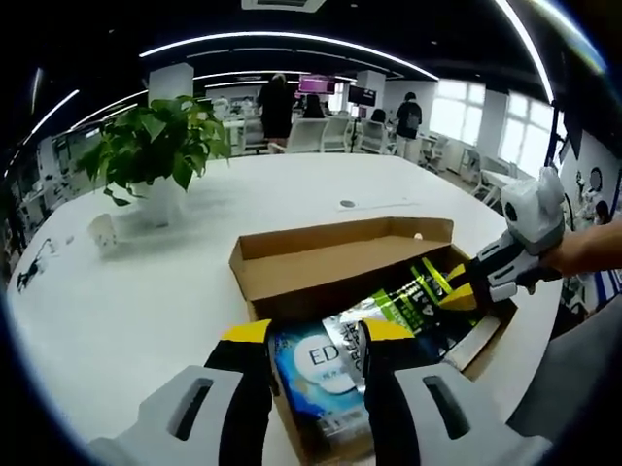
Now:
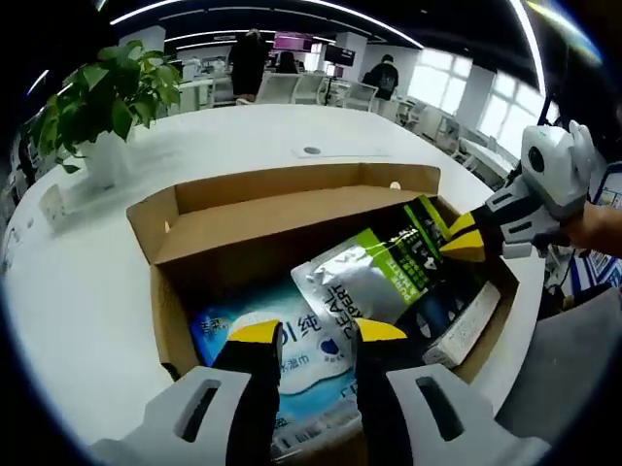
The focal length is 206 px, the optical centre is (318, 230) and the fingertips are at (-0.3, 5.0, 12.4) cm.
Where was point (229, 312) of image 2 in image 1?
[295, 335]
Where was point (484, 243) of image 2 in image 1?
[474, 291]
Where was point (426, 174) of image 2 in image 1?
[441, 226]
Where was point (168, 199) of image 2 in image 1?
[239, 249]
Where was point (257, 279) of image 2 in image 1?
[306, 314]
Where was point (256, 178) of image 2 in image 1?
[307, 233]
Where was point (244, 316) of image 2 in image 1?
[305, 339]
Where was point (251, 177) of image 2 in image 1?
[303, 233]
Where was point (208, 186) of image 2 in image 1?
[268, 239]
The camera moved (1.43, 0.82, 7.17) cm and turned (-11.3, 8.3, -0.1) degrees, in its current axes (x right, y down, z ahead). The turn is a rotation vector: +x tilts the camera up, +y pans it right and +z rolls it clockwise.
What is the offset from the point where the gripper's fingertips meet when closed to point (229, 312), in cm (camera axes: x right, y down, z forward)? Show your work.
Same point in image 1: (295, 335)
Lens distortion: too large to triangulate
Depth by eye ≈ 14.5 cm
Right of the camera ≈ -7.1 cm
Down from the camera ≈ 6.5 cm
From the fingertips = (right, down, depth) − fingertips = (-7.1, 6.5, 14.5) − (-0.3, 5.0, 12.4) = (-6.8, 1.5, 2.1) cm
If I closed now, would that point be between the fingertips? no
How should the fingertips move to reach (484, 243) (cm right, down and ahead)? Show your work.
Same point in image 1: (474, 291)
Lens distortion: too large to triangulate
Depth by eye ≈ 13.9 cm
Right of the camera ≈ 14.8 cm
Down from the camera ≈ 1.1 cm
From the fingertips = (right, down, depth) − fingertips = (14.8, 1.1, 13.9) − (-0.3, 5.0, 12.4) = (15.1, -3.9, 1.5) cm
If I closed now, would that point be between the fingertips? no
